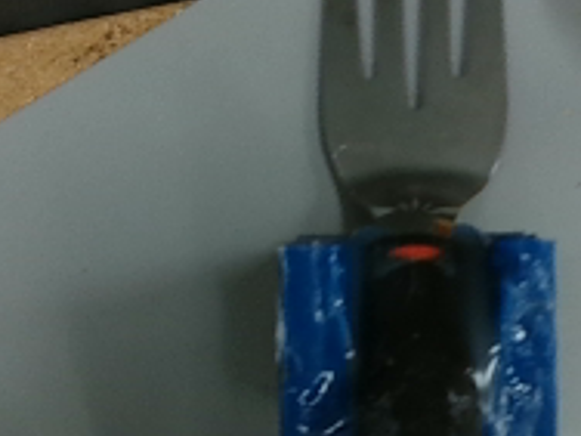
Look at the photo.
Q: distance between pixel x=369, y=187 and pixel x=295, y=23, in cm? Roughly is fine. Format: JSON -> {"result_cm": 5}
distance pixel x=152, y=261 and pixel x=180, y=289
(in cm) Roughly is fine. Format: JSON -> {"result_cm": 1}
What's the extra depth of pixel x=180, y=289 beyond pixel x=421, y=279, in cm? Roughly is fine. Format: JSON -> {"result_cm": 5}
